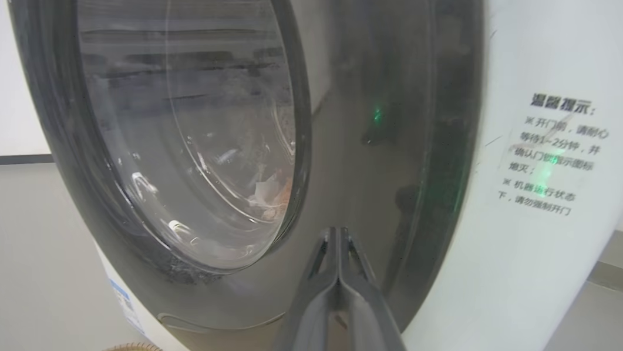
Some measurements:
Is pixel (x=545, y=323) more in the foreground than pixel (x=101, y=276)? Yes.
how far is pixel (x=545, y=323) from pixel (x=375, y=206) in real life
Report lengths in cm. 7.5 cm.
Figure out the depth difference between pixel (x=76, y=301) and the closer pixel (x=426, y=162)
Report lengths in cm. 50.5 cm.
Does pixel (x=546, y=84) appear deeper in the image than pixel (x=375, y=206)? No.
